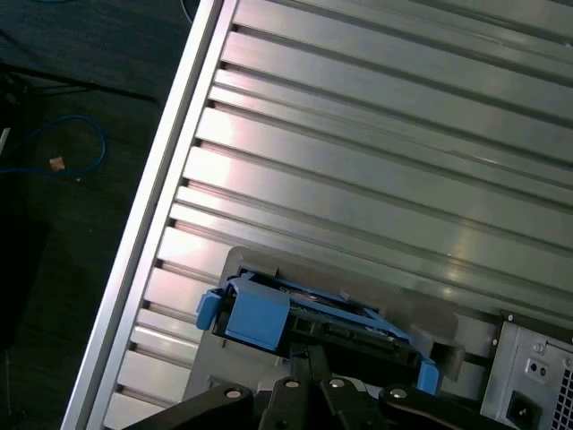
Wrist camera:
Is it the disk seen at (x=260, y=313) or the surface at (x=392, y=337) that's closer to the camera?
That would be the disk seen at (x=260, y=313).
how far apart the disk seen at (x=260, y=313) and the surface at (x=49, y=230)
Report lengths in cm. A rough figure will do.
My estimate is 127 cm.
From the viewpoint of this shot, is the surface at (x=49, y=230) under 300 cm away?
Yes.
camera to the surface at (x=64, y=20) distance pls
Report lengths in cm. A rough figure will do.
123 cm from the camera.
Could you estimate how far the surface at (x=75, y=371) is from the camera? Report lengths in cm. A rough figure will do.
Approximately 114 cm.
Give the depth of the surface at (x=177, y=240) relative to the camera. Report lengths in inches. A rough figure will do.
About 13 in from the camera.
